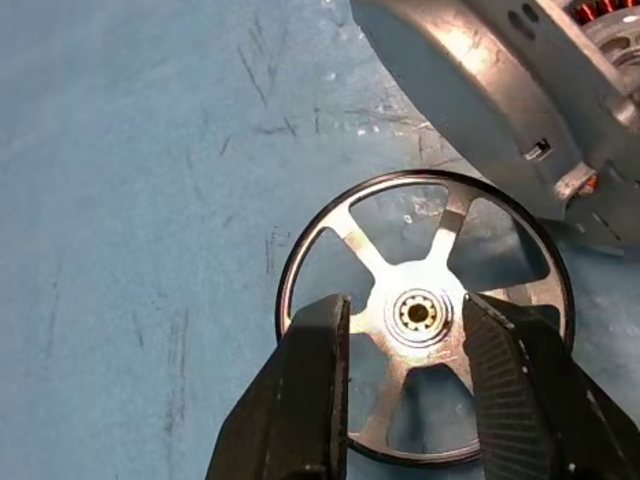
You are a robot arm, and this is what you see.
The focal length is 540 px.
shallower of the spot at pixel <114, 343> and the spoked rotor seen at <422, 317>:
the spoked rotor seen at <422, 317>
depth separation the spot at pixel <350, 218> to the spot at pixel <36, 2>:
16.5 centimetres
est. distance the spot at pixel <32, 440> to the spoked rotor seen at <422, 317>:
16.4 centimetres
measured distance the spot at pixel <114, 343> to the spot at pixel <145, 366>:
2.0 centimetres
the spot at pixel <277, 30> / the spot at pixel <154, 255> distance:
11.5 centimetres
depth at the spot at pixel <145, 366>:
20.6 centimetres
